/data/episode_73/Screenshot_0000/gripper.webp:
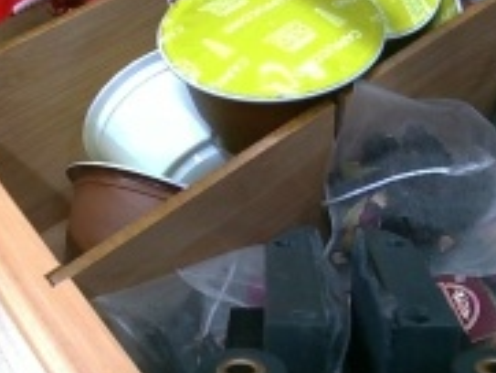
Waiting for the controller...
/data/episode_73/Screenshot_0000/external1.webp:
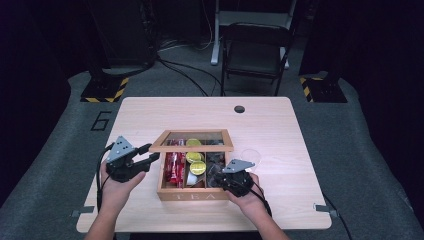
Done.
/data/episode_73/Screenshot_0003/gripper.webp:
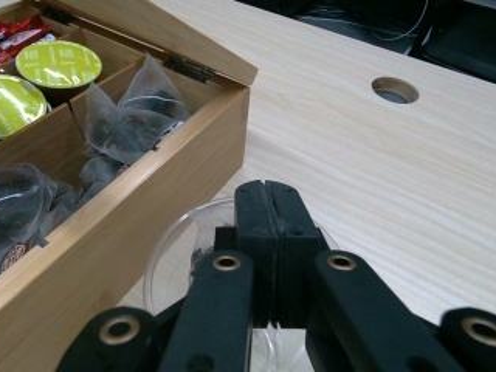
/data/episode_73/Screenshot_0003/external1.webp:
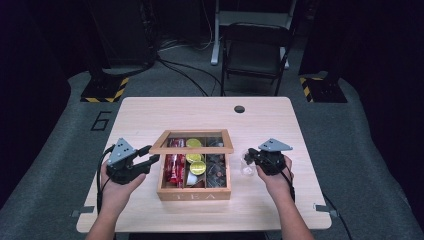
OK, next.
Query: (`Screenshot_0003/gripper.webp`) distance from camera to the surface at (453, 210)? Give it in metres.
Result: Close to 0.266 meters.
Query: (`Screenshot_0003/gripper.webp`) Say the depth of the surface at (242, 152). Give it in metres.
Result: Its depth is about 0.262 meters.
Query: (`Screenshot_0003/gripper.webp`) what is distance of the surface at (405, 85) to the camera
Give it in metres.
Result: Maybe 0.378 meters.
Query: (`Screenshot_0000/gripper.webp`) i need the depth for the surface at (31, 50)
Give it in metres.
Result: The surface at (31, 50) sits about 0.158 meters away.
